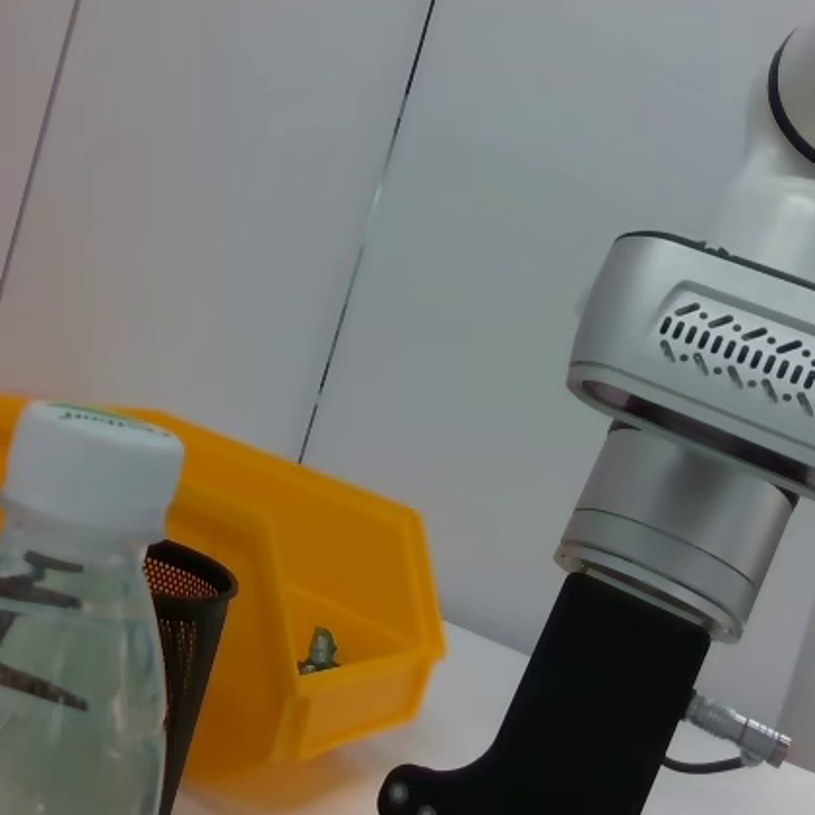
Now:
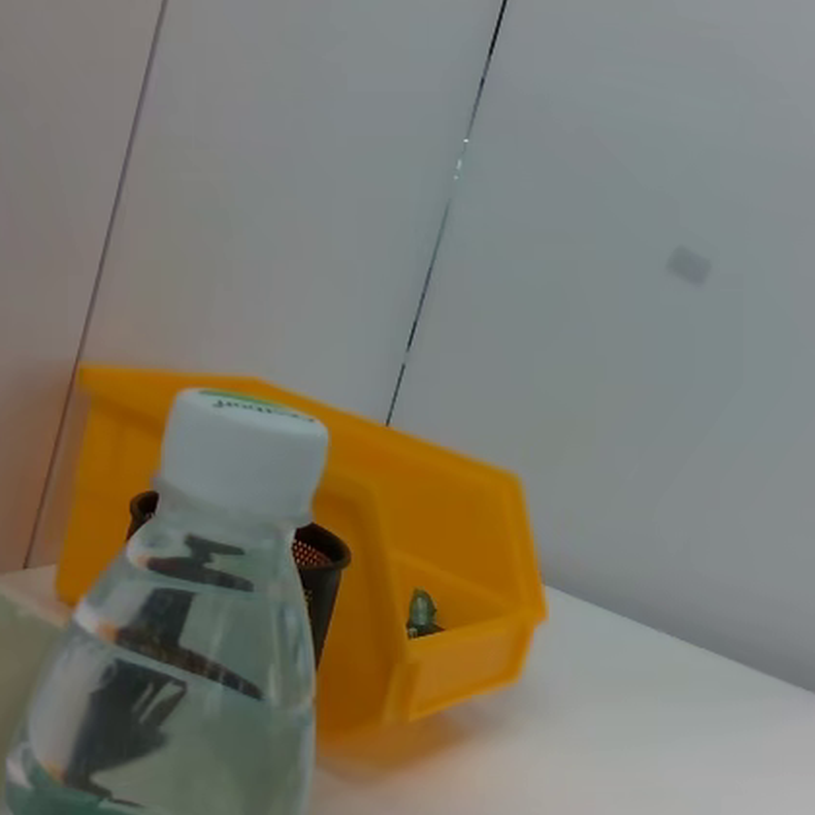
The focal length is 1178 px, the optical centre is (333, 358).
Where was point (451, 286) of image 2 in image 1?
[364, 323]
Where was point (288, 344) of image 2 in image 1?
[196, 378]
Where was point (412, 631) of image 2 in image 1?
[309, 668]
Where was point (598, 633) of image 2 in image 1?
[503, 673]
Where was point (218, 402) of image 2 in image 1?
[66, 414]
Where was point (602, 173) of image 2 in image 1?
[513, 215]
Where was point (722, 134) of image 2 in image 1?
[629, 180]
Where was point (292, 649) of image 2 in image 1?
[141, 672]
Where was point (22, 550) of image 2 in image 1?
out of view
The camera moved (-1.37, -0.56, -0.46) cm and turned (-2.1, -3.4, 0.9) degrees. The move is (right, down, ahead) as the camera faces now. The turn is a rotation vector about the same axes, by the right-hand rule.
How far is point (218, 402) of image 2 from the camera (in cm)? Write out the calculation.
In image 1: (66, 414)
Lens distortion: small
Without the rotation = (66, 414) rotated by (2.1, 3.4, -0.9) degrees = (139, 374)
Parallax in x = 139 - 218 = -79 px
Pixels from centre = 139 - 333 = -194 px
Depth = (focal length * move right - pixels from centre * move ahead) / parallax = (1178 * (-1.37) - (-194) * (-0.46)) / (-79) = (-1613.86 - 89.24) / (-79) = -1703.1 / (-79) = 21.6 cm
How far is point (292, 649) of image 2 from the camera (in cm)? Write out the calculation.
In image 1: (141, 672)
Lens distortion: small
Without the rotation = (141, 672) rotated by (2.1, 3.4, -0.9) degrees = (218, 626)
Parallax in x = 218 - 292 = -74 px
Pixels from centre = 218 - 333 = -115 px
Depth = (focal length * move right - pixels from centre * move ahead) / parallax = (1178 * (-1.37) - (-115) * (-0.46)) / (-74) = (-1613.86 - 52.9) / (-74) = -1666.76 / (-74) = 22.5 cm
